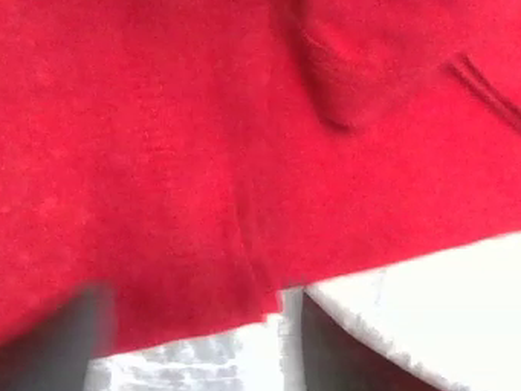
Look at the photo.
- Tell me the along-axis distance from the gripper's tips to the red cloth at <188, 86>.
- around 70 millimetres
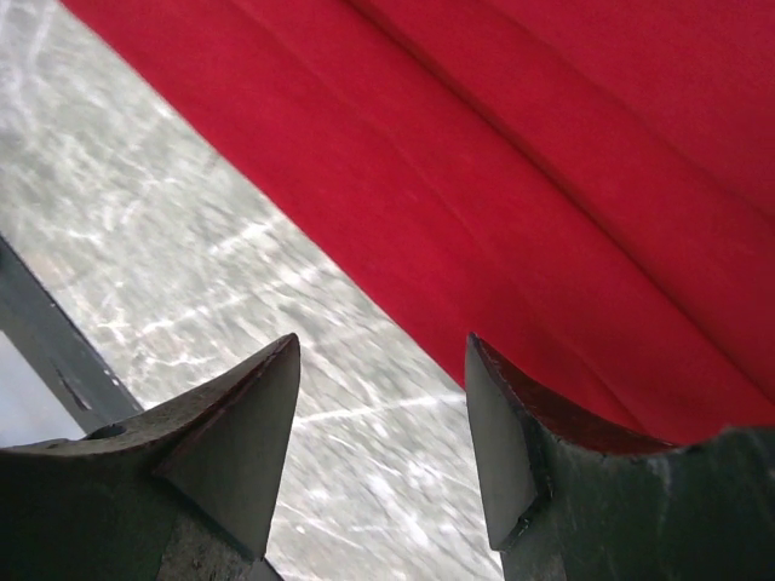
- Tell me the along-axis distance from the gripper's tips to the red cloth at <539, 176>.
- around 44 millimetres
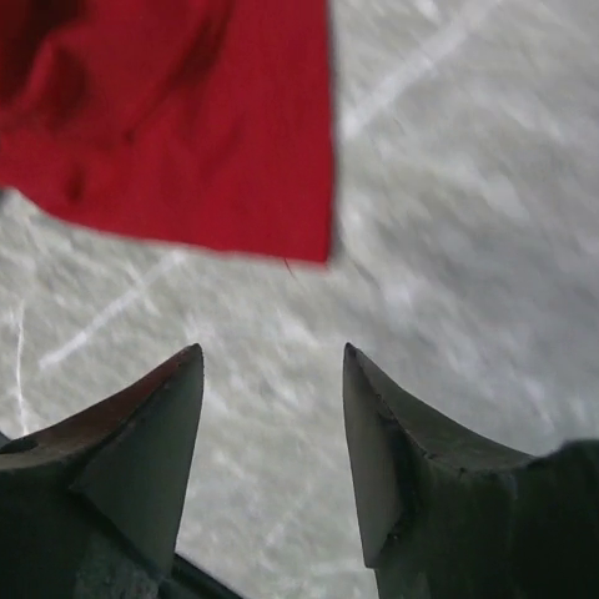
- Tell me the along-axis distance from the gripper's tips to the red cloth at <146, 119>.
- around 106 millimetres
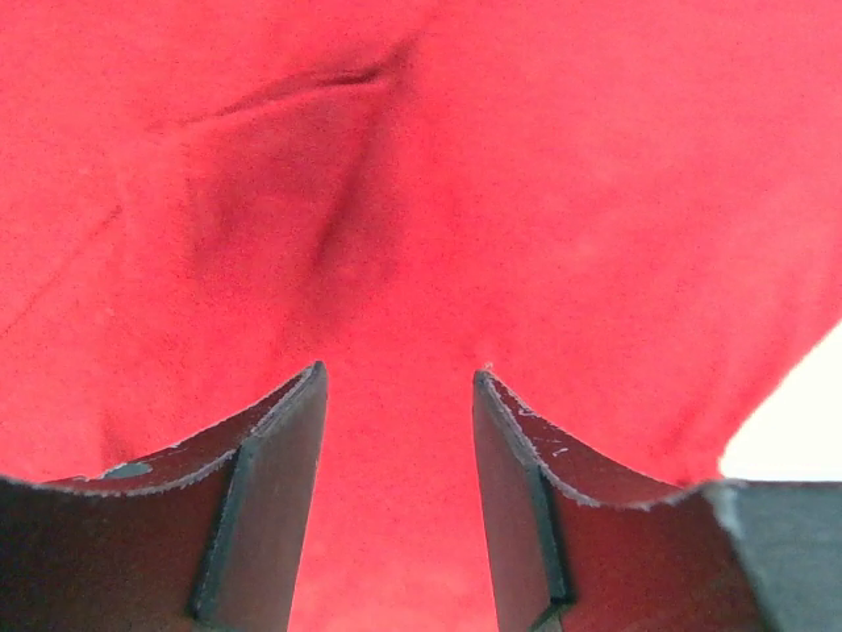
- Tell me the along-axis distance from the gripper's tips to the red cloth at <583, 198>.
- around 99 millimetres
